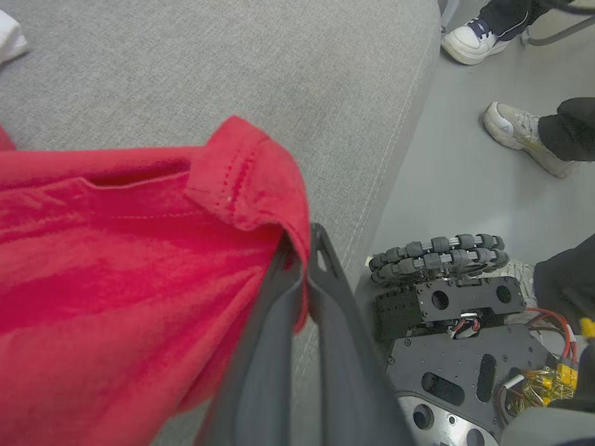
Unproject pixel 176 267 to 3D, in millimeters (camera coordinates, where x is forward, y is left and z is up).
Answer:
(156, 62, -23)

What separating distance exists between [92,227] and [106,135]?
0.195 ft

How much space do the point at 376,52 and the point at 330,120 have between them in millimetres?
102

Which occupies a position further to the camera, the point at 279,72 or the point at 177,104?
the point at 279,72

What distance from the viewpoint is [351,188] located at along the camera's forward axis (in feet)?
0.74

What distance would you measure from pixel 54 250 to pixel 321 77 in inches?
8.66

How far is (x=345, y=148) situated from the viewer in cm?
23.4

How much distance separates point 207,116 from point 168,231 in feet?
0.29

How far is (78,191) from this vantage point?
142 millimetres

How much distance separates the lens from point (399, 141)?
10.20 inches

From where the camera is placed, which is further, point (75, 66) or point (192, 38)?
point (192, 38)

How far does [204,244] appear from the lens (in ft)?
0.51

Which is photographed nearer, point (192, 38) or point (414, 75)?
point (192, 38)

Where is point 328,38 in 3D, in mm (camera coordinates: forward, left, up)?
(265, -28, 167)

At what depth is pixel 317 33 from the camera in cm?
26.2

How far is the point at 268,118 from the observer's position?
0.716 ft

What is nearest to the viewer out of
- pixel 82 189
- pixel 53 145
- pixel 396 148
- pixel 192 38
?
pixel 82 189

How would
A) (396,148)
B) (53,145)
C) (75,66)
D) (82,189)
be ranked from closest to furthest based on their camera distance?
(82,189) → (53,145) → (75,66) → (396,148)

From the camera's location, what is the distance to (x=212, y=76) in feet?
0.70

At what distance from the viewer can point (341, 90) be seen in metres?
0.25

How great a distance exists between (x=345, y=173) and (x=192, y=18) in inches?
6.71

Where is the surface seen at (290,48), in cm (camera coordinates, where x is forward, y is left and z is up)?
(24.7, 0.5, 14.7)

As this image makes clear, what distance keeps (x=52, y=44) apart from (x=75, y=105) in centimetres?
5.3
